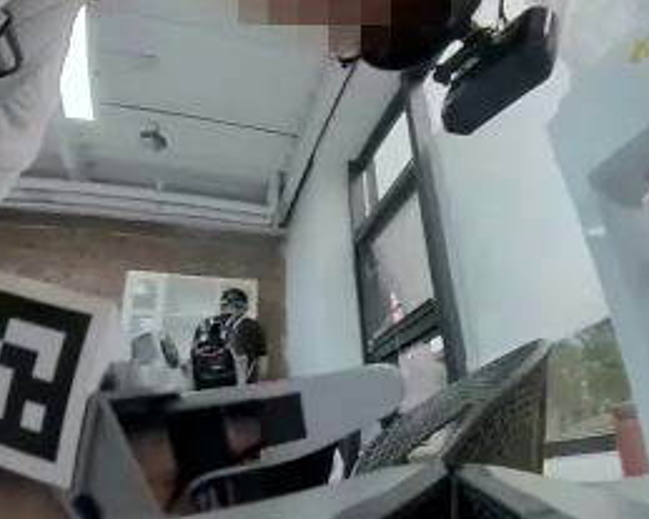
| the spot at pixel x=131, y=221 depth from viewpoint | 3.458 m |
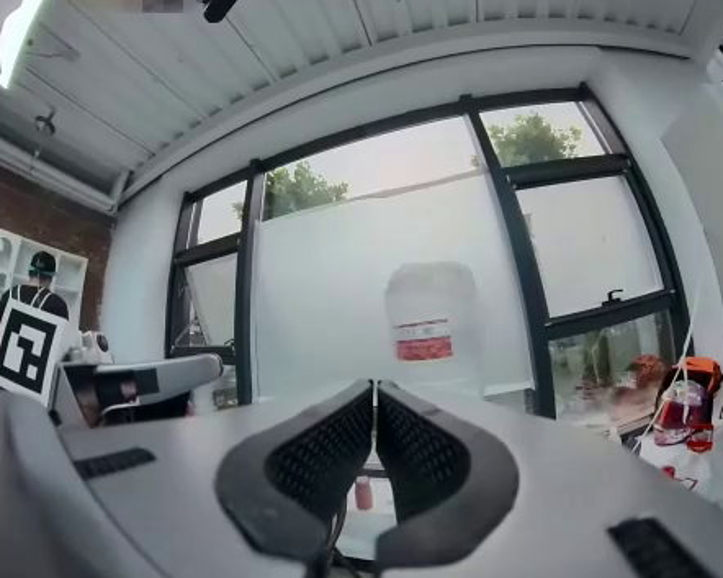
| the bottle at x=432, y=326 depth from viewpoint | 0.618 m |
